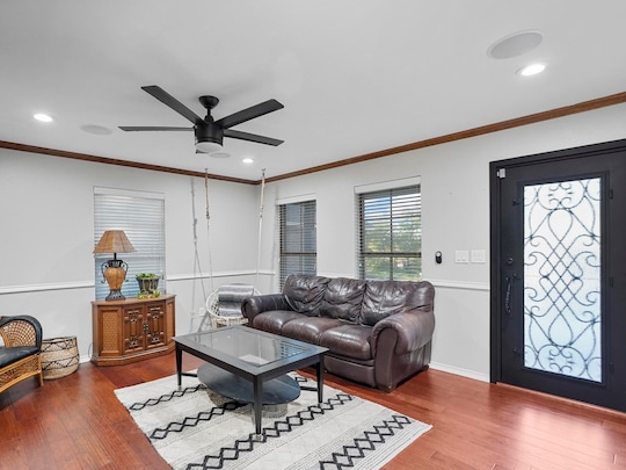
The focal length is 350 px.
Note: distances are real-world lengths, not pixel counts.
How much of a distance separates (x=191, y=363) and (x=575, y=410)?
11.9ft

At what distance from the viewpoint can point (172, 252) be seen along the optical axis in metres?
4.84

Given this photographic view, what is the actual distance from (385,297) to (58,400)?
3254mm

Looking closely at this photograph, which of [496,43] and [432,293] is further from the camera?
[432,293]

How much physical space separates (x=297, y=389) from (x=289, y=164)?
302cm

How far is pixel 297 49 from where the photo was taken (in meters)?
2.00

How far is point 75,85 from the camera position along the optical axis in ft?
7.60

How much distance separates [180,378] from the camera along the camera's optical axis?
10.3 ft

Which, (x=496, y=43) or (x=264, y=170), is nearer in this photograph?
(x=496, y=43)

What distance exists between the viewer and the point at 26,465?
6.62ft

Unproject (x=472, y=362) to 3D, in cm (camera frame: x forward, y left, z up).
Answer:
(359, -159, -128)

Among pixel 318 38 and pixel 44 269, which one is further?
pixel 44 269

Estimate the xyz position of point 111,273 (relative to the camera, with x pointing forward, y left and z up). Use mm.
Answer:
(3977, 2390, -453)

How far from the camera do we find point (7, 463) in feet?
6.65

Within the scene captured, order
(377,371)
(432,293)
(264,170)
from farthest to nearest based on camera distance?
(264,170), (432,293), (377,371)

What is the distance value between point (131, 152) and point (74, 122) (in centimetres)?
101

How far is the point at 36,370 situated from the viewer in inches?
124

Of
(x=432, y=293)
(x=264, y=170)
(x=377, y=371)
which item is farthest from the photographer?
(x=264, y=170)

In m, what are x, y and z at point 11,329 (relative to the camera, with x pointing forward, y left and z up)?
(3.15, 2.90, -0.90)

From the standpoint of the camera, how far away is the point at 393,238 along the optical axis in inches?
170

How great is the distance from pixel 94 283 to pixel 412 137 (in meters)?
4.09

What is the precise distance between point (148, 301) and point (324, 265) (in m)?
2.36

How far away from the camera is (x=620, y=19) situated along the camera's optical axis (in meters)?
1.87
